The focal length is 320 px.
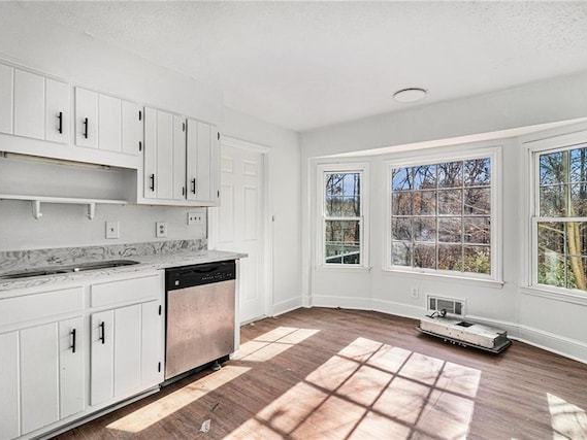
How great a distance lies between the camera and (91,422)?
209cm

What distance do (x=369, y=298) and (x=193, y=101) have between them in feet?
10.8

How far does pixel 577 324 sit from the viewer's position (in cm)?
285

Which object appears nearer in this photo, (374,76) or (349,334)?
(374,76)

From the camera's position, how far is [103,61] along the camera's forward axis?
2.41 m

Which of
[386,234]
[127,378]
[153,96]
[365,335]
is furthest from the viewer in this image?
[386,234]

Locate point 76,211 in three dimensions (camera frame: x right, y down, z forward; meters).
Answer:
(-1.61, -0.06, 2.48)

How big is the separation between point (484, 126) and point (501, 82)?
430 mm

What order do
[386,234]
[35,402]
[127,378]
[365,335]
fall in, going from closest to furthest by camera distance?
[35,402], [127,378], [365,335], [386,234]

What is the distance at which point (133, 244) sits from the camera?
2766mm

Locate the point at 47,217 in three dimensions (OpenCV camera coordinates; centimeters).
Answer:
(-172, -1, 234)

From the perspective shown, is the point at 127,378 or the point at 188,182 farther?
the point at 188,182

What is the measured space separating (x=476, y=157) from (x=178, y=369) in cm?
371

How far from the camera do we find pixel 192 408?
2.23 meters

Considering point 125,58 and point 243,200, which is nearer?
point 125,58

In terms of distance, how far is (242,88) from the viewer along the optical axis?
3.14m

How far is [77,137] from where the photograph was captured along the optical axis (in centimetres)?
226

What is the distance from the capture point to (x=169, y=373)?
2.46 meters

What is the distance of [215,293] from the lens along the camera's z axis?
8.94 feet

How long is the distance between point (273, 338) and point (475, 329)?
2.09 metres

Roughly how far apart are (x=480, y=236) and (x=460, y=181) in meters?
0.69

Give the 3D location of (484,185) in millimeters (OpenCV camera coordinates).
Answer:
(2196, -390, 3605)

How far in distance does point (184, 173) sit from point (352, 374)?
2238mm
